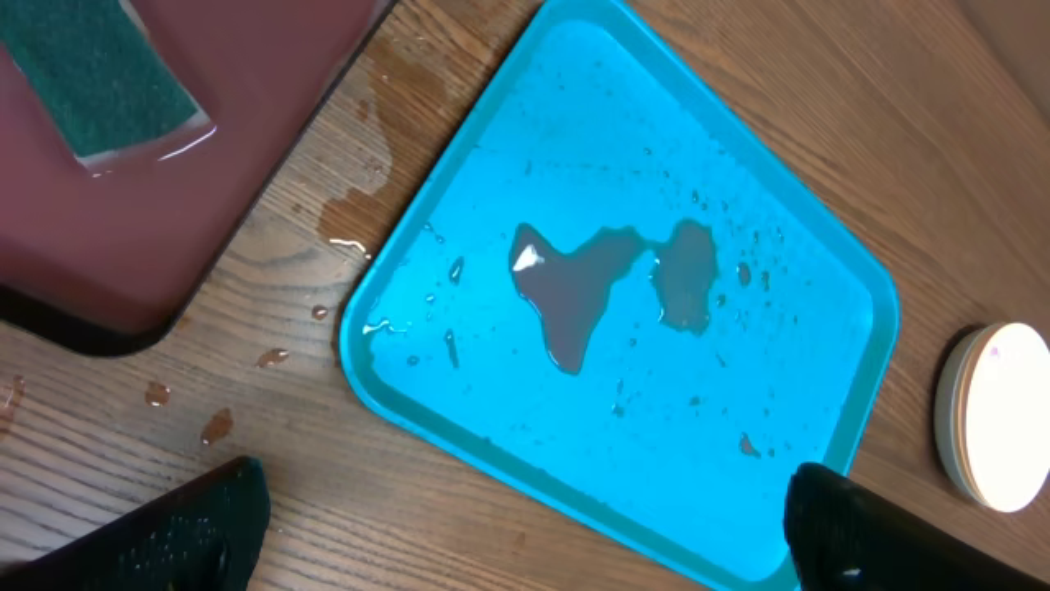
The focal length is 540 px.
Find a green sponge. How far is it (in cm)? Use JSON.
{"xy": [102, 69], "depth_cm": 22.1}
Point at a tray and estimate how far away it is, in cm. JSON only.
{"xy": [771, 380], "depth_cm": 42.3}
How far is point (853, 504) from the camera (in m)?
0.075
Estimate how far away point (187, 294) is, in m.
0.259
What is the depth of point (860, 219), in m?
0.477
